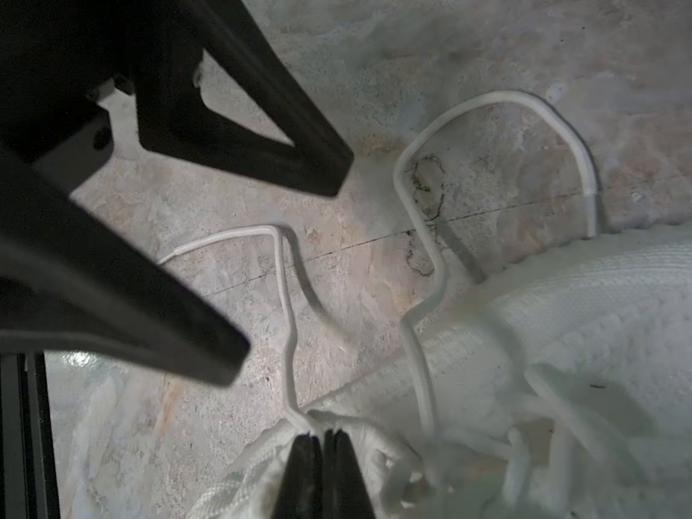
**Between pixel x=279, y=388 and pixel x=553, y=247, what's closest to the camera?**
Going with pixel x=553, y=247.

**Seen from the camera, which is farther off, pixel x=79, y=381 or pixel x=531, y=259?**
Pixel x=79, y=381 is further away.

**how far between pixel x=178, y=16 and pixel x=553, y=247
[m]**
It comes to 0.161 m.

